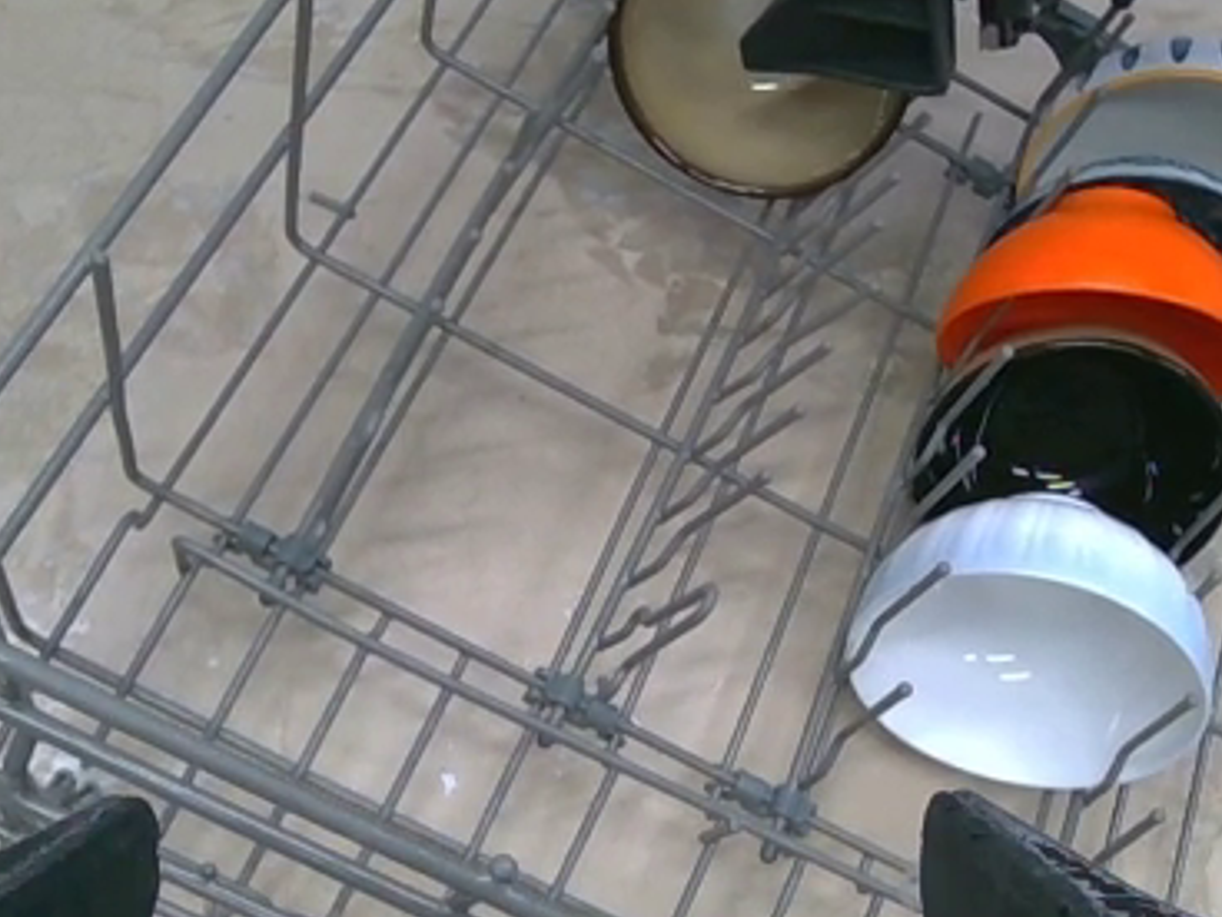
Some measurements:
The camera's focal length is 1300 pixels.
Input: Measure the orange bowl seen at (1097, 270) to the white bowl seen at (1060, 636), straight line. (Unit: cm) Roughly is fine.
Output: about 12 cm
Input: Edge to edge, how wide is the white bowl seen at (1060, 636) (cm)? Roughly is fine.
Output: about 11 cm
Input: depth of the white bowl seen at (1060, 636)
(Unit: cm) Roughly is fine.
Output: about 43 cm
